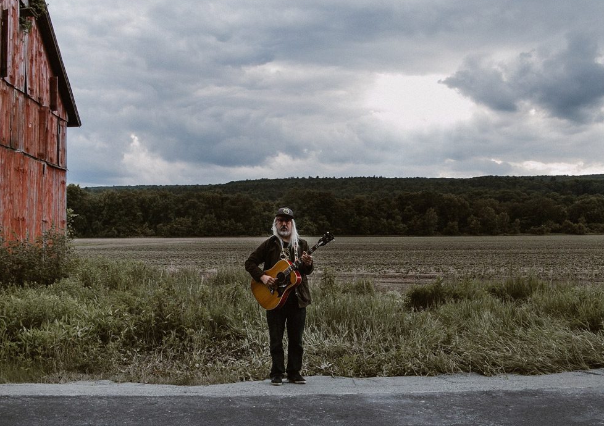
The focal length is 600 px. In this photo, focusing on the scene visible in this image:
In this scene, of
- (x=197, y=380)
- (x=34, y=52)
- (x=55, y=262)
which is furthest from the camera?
(x=34, y=52)

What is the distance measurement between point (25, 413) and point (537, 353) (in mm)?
6312

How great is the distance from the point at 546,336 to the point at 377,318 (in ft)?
8.56

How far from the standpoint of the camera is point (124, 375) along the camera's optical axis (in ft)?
24.7

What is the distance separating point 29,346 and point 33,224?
9.35 m

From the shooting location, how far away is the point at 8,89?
15.6 metres

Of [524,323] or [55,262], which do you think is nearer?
[524,323]

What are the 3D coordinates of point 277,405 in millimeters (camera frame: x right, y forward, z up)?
(-245, 6030, -1930)

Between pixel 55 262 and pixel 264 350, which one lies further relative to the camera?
pixel 55 262

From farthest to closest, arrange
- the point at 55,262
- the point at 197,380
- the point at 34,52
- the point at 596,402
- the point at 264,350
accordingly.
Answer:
the point at 34,52 → the point at 55,262 → the point at 264,350 → the point at 197,380 → the point at 596,402

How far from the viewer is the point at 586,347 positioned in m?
8.35

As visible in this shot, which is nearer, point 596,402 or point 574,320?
point 596,402

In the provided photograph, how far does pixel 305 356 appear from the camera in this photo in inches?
334

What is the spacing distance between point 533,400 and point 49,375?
18.6ft

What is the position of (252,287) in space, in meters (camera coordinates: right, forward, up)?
(-0.61, 7.40, -0.92)

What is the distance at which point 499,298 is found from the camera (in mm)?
13511

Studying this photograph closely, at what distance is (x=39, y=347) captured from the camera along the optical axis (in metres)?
8.52

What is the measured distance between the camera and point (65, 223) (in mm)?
20286

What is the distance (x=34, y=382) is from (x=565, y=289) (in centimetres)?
1094

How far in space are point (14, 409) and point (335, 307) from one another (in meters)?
5.83

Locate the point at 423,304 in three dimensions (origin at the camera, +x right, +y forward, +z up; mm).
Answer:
(2794, 13890, -2098)

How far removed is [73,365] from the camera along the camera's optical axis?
26.3 feet

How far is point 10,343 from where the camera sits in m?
8.52
